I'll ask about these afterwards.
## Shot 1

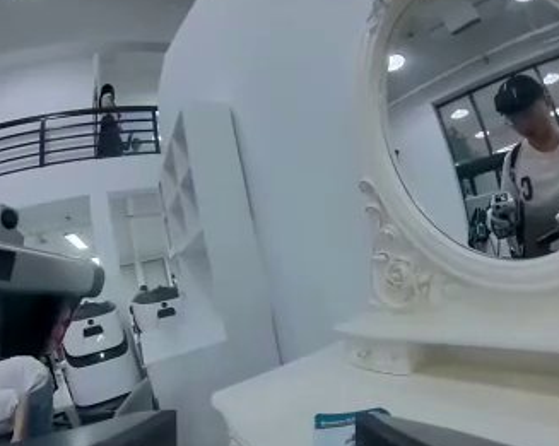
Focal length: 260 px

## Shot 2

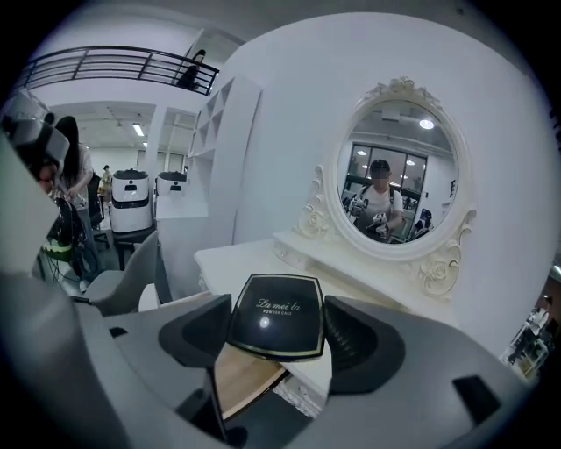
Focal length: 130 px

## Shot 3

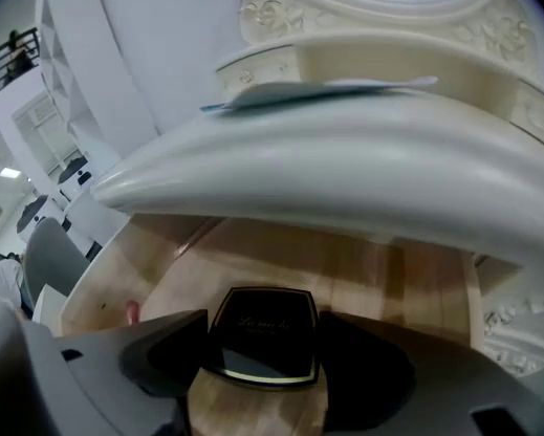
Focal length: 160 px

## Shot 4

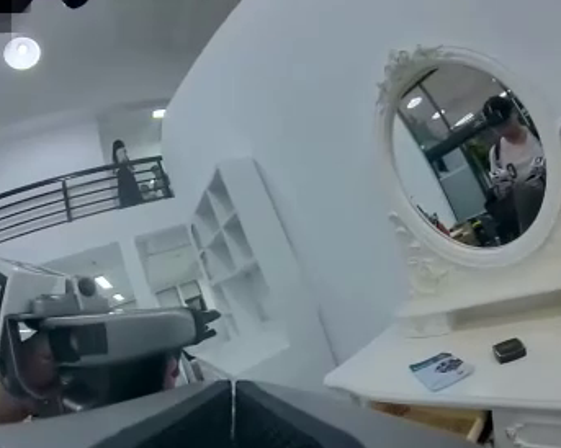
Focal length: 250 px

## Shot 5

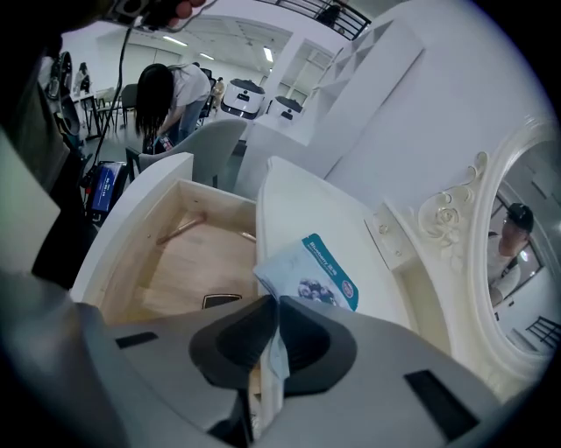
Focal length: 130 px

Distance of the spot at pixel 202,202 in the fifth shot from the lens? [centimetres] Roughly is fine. About 26 cm
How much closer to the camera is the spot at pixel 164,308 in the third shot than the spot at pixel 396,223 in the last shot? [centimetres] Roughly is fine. 10 cm
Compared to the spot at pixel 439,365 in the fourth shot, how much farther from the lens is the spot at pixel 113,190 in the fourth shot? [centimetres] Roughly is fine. About 262 cm
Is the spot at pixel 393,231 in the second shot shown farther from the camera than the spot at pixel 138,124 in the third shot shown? Nope
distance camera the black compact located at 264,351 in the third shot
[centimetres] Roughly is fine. About 8 cm
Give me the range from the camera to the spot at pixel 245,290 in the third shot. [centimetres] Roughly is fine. About 11 cm
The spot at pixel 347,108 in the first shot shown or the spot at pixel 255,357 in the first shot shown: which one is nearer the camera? The spot at pixel 347,108 in the first shot shown
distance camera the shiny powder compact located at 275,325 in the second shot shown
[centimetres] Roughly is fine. About 8 cm
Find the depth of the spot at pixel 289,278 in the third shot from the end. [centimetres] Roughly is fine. About 15 cm
